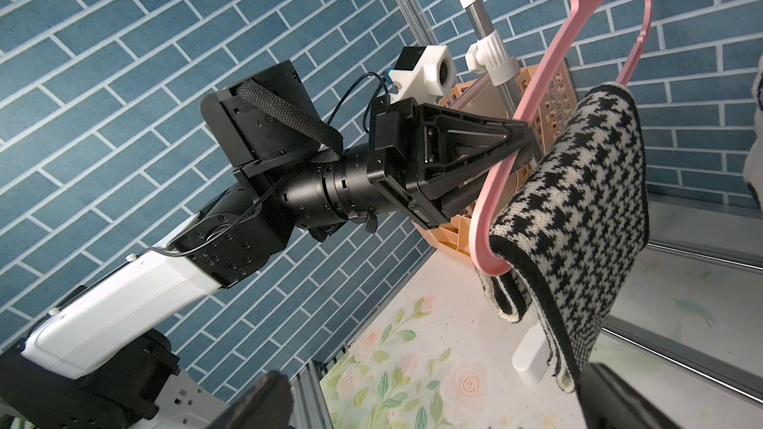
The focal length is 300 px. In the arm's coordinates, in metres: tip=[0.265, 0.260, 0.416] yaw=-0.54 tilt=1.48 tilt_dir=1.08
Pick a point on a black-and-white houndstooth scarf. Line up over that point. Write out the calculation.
Black-and-white houndstooth scarf: at (581, 197)
Where the gripper would land: below the image
Error right in the image ≈ 0.092 m
Error up in the image ≈ 0.166 m
Image right, in the arm's axes = (cos(yaw), sin(yaw)) = (cos(-0.54), sin(-0.54)) = (0.858, -0.514)
Image up, in the arm's axes = (-sin(yaw), cos(yaw)) = (0.514, 0.858)
Move = error right × image right + error up × image up = 0.092 × (0.858, -0.514) + 0.166 × (0.514, 0.858) = (0.164, 0.095) m
Target = tip + move = (0.265, 0.260) + (0.164, 0.095) = (0.429, 0.355) m
Distance to move = √(0.164² + 0.095²) = 0.190 m
Already lined up (within 0.02 m)? 0.190 ≥ 0.02, so no
